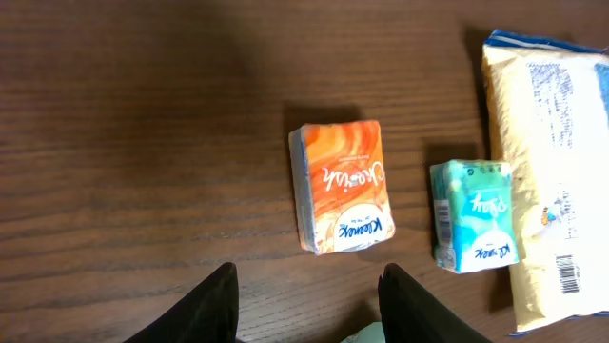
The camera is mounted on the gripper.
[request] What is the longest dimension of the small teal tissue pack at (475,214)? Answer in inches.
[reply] 2.8 inches end to end.
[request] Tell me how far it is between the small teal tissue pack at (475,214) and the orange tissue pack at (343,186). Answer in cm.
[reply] 9.4 centimeters
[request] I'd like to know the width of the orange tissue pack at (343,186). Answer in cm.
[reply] Just about 5.4 centimeters.
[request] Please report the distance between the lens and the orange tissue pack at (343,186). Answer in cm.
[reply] Around 17.0 centimeters.
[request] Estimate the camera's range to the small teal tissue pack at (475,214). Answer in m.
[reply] It's 0.196 meters away.
